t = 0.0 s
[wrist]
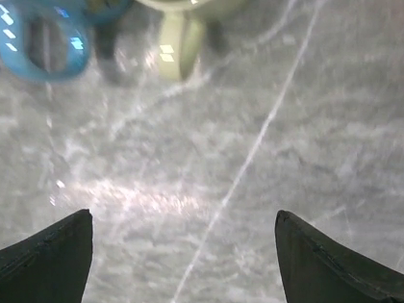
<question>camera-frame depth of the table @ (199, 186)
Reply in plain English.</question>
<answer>Estimated at 31.4 centimetres.</answer>
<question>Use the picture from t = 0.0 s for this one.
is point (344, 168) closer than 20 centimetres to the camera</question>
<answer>no</answer>
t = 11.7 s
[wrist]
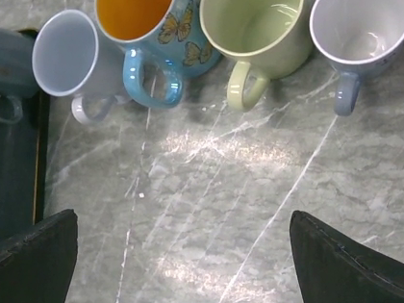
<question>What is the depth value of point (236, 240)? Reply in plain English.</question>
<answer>It's about 37.9 centimetres away.</answer>
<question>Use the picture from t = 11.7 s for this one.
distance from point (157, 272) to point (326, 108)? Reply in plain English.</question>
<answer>I get 24.6 centimetres.</answer>
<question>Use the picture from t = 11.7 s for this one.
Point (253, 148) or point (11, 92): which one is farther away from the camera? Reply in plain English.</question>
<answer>I'd go with point (11, 92).</answer>
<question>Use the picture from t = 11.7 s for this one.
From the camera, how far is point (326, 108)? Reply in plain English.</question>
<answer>That's 35.8 centimetres.</answer>
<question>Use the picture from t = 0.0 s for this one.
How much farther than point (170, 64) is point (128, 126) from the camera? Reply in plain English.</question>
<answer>Estimated 9.4 centimetres.</answer>
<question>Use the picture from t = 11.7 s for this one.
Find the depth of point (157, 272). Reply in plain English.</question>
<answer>About 41.1 centimetres.</answer>
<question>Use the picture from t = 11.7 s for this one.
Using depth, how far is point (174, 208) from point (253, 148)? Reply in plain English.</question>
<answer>Best guess: 10.9 centimetres.</answer>
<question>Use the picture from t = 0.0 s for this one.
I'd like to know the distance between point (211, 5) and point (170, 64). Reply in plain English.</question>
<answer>It's about 4.0 centimetres.</answer>
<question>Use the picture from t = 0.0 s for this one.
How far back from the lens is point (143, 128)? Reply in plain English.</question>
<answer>31.5 centimetres, roughly.</answer>
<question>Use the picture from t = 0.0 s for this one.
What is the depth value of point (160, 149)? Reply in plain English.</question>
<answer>Approximately 31.5 centimetres.</answer>
